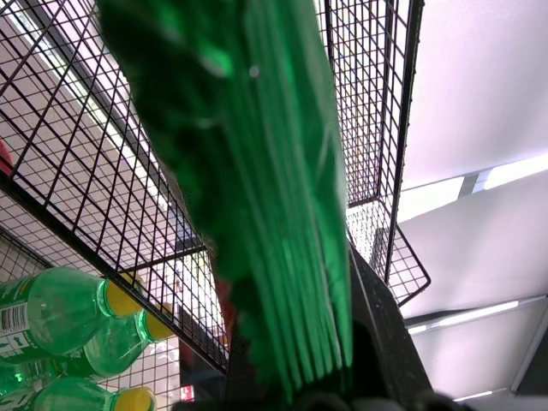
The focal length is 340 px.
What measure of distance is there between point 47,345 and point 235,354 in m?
0.23

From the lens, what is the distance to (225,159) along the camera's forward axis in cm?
4.8

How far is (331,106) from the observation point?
0.177 ft

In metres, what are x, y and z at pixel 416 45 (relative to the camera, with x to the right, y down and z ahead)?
(0.072, -0.082, 0.170)

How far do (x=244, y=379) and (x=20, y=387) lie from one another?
25.3 cm

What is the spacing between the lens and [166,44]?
0.04m

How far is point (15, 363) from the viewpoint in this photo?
0.753 feet

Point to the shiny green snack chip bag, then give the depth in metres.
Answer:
[256, 172], 0.049 metres

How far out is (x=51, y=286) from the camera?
22.8cm

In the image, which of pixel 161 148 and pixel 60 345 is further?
pixel 60 345

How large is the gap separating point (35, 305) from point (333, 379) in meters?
0.23

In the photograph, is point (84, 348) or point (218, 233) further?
point (84, 348)

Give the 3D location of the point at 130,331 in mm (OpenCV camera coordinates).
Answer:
(-111, 97, 260)

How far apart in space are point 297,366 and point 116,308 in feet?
0.72

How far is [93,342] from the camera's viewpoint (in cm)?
24.8

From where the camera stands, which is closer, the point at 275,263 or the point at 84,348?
the point at 275,263

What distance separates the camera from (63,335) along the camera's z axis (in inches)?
9.06

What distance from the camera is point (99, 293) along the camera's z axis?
0.24 metres
